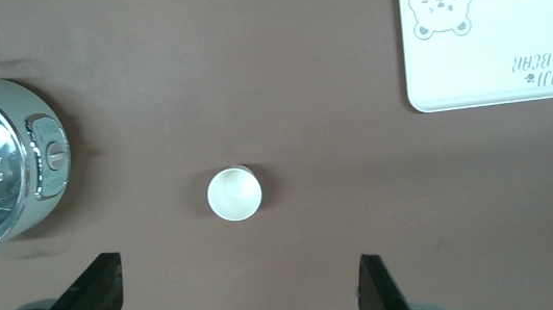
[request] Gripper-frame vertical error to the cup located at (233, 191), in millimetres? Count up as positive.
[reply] -72
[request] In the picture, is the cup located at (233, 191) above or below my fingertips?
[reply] above
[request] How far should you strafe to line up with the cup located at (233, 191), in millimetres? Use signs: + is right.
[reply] -36
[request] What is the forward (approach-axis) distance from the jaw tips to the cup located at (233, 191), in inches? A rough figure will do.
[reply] 16
